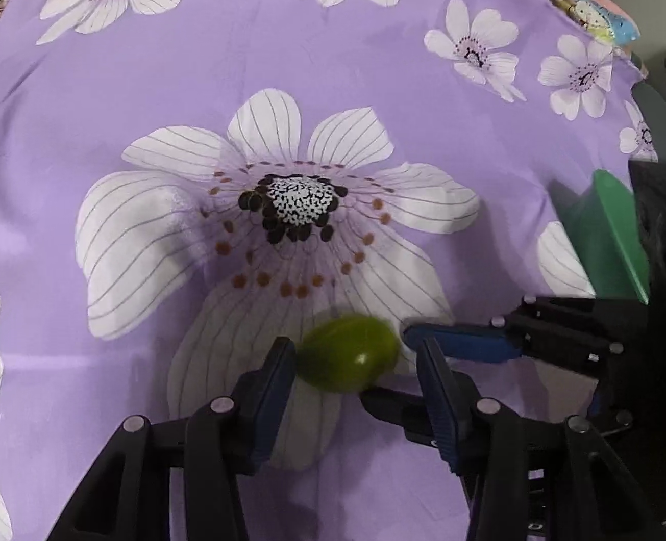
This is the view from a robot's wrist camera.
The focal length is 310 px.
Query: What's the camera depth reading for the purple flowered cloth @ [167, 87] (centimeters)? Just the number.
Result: 18.5
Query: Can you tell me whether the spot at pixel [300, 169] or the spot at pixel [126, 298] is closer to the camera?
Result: spot at pixel [126, 298]
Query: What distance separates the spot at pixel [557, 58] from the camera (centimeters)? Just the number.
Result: 42.2
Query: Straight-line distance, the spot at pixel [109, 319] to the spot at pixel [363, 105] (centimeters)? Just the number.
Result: 23.8
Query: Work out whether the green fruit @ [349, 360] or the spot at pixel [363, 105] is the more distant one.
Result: spot at pixel [363, 105]
